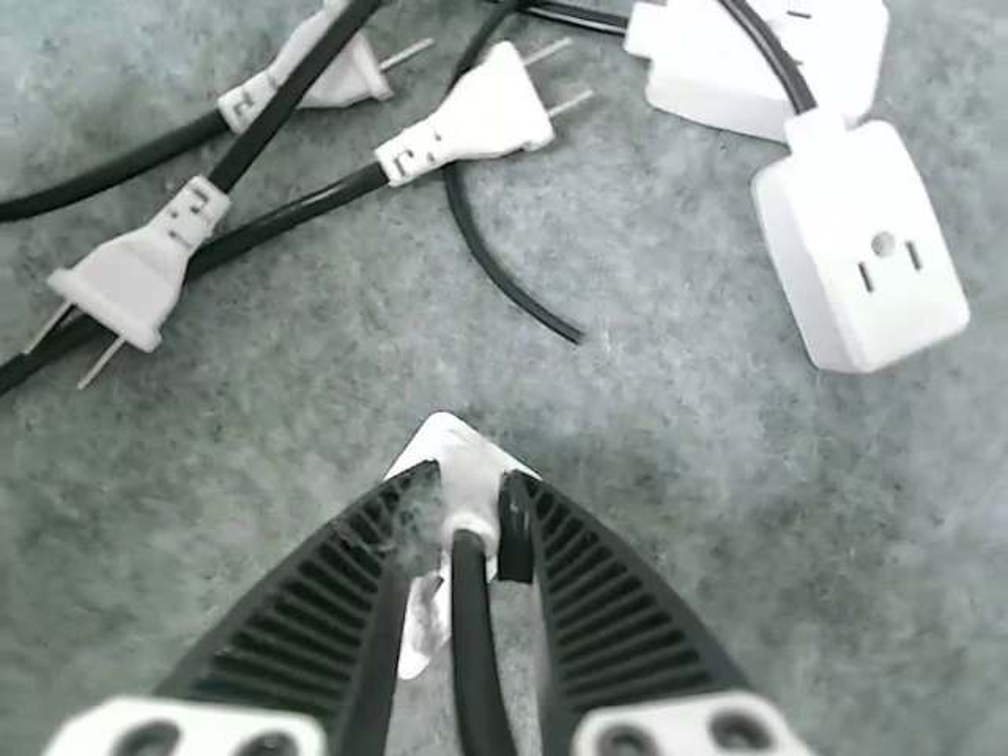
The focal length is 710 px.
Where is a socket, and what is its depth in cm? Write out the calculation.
Pixel: (857, 259)
Opposite edges: (805, 113), (901, 358)
Apparent span = √((901 − 805)² + (358 − 113)²) = 263 px
Real span ≈ 5.7 cm
Depth = focal length × real span ÷ apparent span = 710 × 5.7 ÷ 263 = 15.4 cm
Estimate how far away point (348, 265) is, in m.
0.173
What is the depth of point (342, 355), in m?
0.171
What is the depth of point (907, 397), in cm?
17.3
